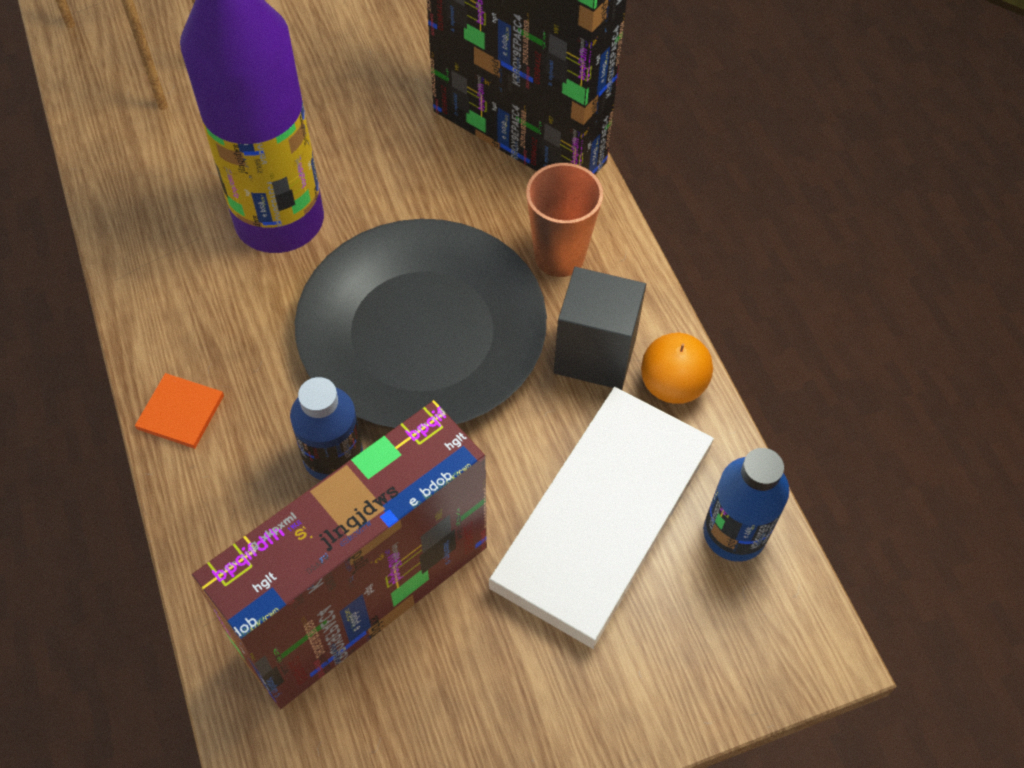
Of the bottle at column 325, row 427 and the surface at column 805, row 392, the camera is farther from the surface at column 805, row 392.
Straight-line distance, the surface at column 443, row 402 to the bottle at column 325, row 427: 13.4 cm.
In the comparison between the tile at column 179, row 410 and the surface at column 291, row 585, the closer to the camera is the surface at column 291, row 585.
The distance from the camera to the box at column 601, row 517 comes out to 99.6 cm.
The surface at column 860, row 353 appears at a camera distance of 204.5 cm.
